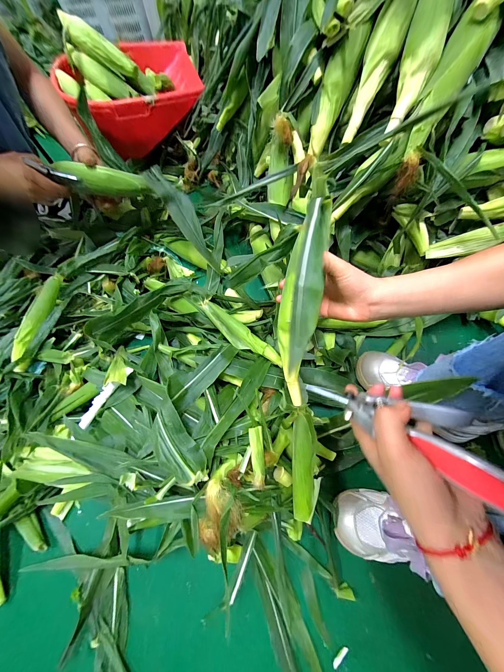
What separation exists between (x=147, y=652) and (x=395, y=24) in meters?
1.069

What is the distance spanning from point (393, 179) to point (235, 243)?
440 mm

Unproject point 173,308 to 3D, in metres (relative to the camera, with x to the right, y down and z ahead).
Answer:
(-0.193, -0.069, 0.563)

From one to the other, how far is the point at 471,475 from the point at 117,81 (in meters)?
1.187

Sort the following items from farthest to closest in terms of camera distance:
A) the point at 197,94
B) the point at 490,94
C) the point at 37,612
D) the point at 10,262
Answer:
the point at 197,94, the point at 10,262, the point at 37,612, the point at 490,94

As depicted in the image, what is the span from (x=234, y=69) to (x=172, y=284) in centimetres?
55.7

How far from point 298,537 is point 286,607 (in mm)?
92

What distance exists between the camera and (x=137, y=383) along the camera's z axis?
44.8 cm

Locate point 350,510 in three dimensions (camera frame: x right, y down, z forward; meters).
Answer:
(0.163, 0.289, 0.377)

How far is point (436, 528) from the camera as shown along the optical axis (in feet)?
0.529

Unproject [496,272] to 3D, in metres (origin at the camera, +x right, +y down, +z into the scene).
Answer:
(0.282, -0.074, 0.263)

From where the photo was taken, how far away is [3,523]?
1.267ft

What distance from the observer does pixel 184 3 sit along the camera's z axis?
30.95 inches

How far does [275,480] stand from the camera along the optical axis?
1.197 ft

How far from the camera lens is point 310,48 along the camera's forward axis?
0.416 m

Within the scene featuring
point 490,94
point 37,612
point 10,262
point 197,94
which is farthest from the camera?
point 197,94

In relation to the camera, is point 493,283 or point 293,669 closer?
point 493,283

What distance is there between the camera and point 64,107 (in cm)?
55.1

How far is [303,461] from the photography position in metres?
0.363

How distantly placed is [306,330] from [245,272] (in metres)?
0.189

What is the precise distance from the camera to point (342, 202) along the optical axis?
472mm

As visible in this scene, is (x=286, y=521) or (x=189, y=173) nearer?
(x=286, y=521)

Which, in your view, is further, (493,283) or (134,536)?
(134,536)
